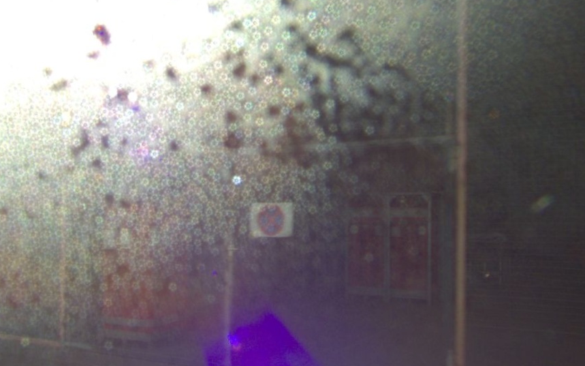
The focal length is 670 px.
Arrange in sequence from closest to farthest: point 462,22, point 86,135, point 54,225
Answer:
point 462,22
point 54,225
point 86,135

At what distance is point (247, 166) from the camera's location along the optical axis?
9696 mm

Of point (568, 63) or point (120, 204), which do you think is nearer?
point (120, 204)

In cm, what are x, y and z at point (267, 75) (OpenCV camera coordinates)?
(-59, -235, 1547)

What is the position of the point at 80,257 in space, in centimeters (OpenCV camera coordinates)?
(-248, 84, 752)

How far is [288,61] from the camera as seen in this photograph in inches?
589

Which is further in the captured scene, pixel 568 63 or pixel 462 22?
pixel 568 63

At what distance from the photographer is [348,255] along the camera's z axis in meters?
12.5

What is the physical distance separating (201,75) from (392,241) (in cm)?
647

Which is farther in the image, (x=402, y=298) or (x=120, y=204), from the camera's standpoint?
(x=402, y=298)

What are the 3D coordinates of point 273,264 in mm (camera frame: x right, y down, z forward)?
(-316, 1214, 10369)

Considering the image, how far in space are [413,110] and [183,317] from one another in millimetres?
12343

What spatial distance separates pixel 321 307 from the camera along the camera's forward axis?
36.9 ft

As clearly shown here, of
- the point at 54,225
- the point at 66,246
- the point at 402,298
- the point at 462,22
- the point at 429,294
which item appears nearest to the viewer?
the point at 462,22

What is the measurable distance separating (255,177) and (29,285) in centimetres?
366

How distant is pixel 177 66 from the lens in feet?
50.4

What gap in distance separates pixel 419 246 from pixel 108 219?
645cm

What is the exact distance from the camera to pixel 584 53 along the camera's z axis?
14.3 meters

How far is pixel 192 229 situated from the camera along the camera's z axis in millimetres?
8511

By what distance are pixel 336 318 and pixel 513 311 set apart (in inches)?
129

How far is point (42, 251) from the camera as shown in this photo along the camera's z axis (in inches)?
305

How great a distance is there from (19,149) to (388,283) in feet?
22.0

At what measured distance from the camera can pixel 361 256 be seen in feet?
41.0
